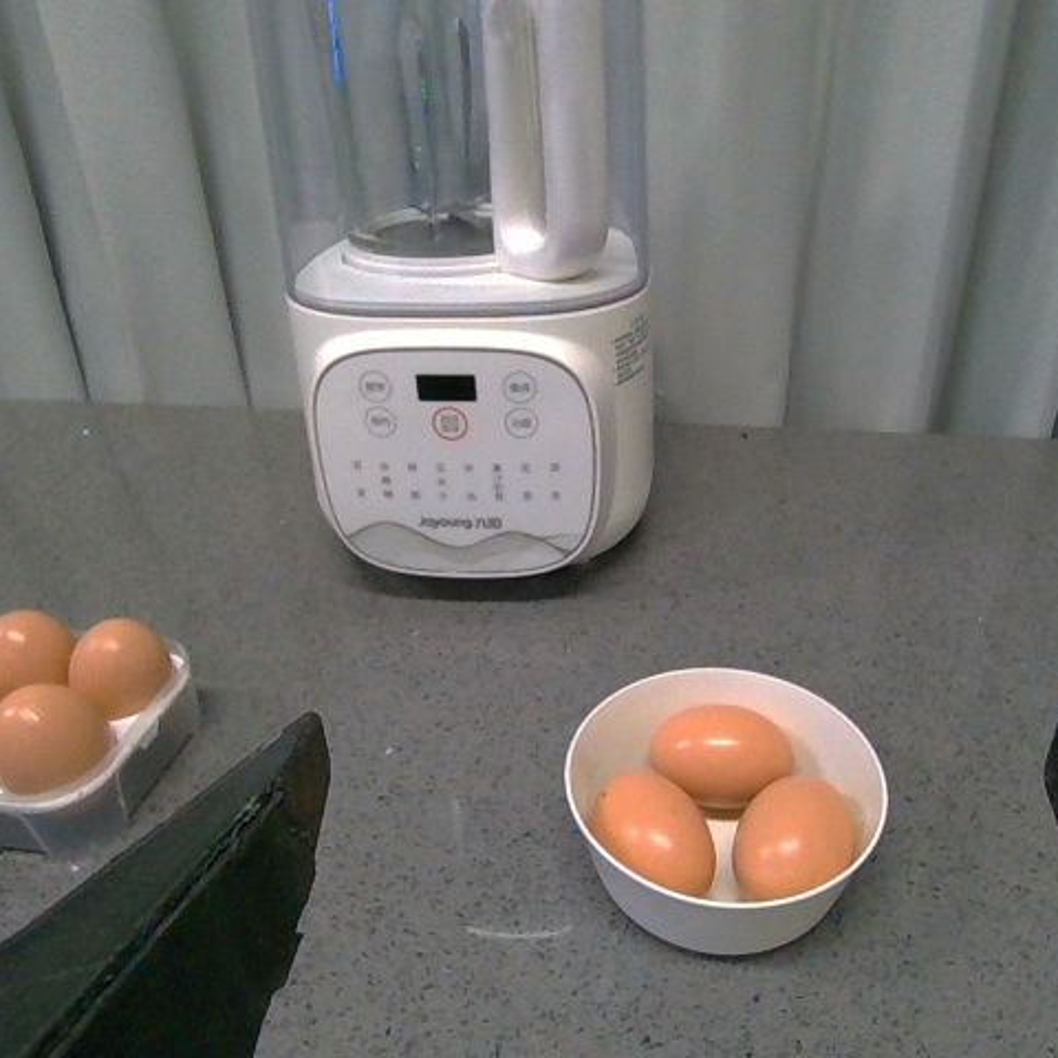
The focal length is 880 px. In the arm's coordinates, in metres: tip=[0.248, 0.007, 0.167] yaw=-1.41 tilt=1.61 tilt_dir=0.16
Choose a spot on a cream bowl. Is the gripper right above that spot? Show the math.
Cream bowl: at (728, 907)
Spot straight below the gripper: below the image
Offset right in the image ≈ 0.030 m
Offset up in the image ≈ 0.119 m
Image right, in the arm's axes = (cos(yaw), sin(yaw)) = (cos(-1.41), sin(-1.41)) = (0.160, -0.987)
Image up, in the arm's axes = (-sin(yaw), cos(yaw)) = (0.987, 0.160)
Move = offset right · image right + offset up · image up = 0.030 · (0.160, -0.987) + 0.119 · (0.987, 0.160) = (0.122, -0.011) m
New position = tip + move = (0.248, 0.007) + (0.122, -0.011) = (0.370, -0.004) m
Length of the move = √(0.122² + (-0.011)²) = 0.122 m
Lined up (within 0.02 m)? 0.122 ≥ 0.02, so no
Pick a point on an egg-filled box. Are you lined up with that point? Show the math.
Egg-filled box: at (47, 763)
Spot straight below the gripper: below the image
Offset right in the image ≈ -0.227 m
Offset up in the image ≈ 0.182 m
Image right, in the arm's axes = (cos(yaw), sin(yaw)) = (cos(-1.41), sin(-1.41)) = (0.160, -0.987)
Image up, in the arm's axes = (-sin(yaw), cos(yaw)) = (0.987, 0.160)
Move = offset right · image right + offset up · image up = -0.227 · (0.160, -0.987) + 0.182 · (0.987, 0.160) = (0.143, 0.253) m
New position = tip + move = (0.248, 0.007) + (0.143, 0.253) = (0.391, 0.260) m
Length of the move = √(0.143² + 0.253²) = 0.291 m
Lined up (within 0.02 m)? 0.291 ≥ 0.02, so no
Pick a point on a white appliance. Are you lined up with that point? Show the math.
White appliance: at (470, 419)
Spot straight below the gripper: below the image
Offset right in the image ≈ -0.074 m
Offset up in the image ≈ 0.341 m
Image right, in the arm's axes = (cos(yaw), sin(yaw)) = (cos(-1.41), sin(-1.41)) = (0.160, -0.987)
Image up, in the arm's axes = (-sin(yaw), cos(yaw)) = (0.987, 0.160)
Move = offset right · image right + offset up · image up = -0.074 · (0.160, -0.987) + 0.341 · (0.987, 0.160) = (0.325, 0.128) m
New position = tip + move = (0.248, 0.007) + (0.325, 0.128) = (0.573, 0.135) m
Length of the move = √(0.325² + 0.128²) = 0.349 m
Lined up (within 0.02 m)? 0.349 ≥ 0.02, so no
